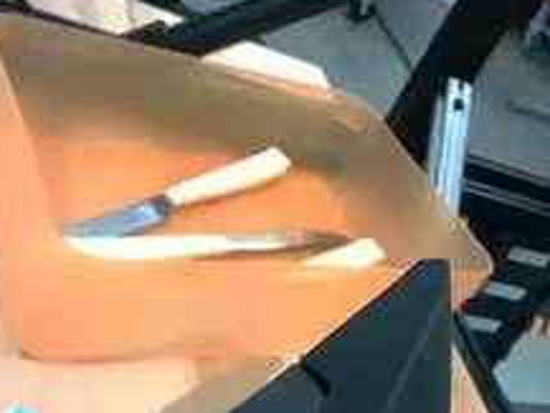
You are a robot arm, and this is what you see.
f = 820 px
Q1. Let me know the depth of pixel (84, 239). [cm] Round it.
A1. 44

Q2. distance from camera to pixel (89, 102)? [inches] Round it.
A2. 20

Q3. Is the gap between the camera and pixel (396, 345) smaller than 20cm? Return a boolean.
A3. True

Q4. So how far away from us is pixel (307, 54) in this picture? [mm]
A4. 3051

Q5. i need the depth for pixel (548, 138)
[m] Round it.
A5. 3.57

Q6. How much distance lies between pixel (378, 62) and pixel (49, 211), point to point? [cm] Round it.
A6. 310

